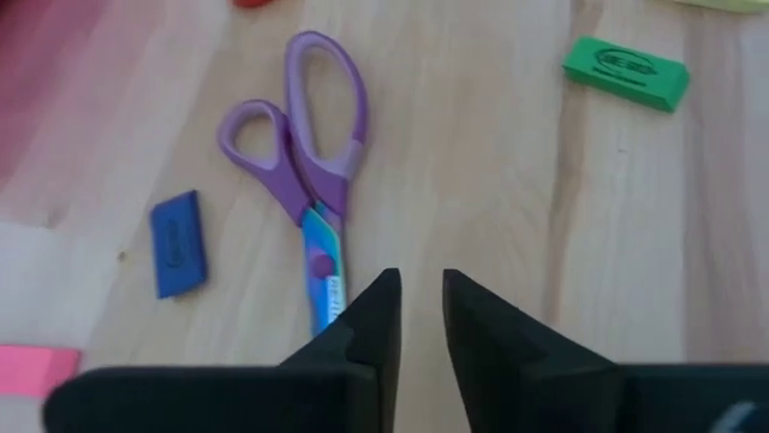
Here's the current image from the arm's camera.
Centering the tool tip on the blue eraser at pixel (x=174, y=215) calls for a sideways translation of 11 centimetres left.
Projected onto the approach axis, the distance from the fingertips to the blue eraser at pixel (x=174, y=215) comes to 7 centimetres.
